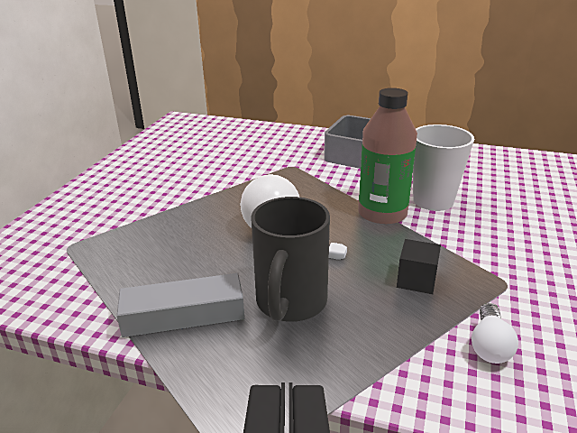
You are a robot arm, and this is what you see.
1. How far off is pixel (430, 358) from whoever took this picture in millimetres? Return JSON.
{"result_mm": 438}
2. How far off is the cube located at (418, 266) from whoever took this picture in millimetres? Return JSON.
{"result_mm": 494}
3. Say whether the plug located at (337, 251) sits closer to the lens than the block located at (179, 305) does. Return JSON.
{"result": false}
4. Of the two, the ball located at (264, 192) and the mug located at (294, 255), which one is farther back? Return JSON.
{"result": "ball"}
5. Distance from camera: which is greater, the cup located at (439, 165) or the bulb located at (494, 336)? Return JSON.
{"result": "cup"}
